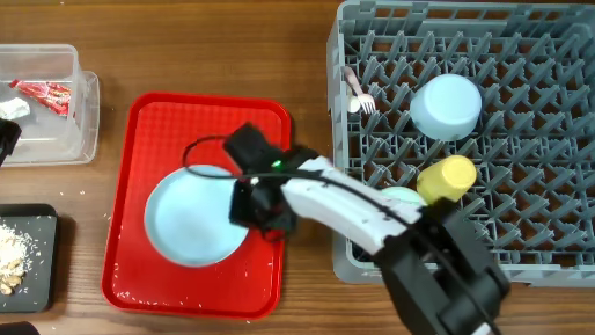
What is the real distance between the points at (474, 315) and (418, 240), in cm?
8.5
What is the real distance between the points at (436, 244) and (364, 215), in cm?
7.7
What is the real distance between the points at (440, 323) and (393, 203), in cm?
12.3
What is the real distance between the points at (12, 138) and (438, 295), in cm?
50.7
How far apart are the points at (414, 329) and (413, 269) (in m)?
0.081
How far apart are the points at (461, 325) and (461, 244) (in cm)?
7.5
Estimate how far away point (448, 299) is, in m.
0.489
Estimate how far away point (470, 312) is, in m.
0.488
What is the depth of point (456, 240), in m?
0.482
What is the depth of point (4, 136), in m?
0.611
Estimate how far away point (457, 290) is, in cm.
49.1
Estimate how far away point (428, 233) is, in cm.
51.1
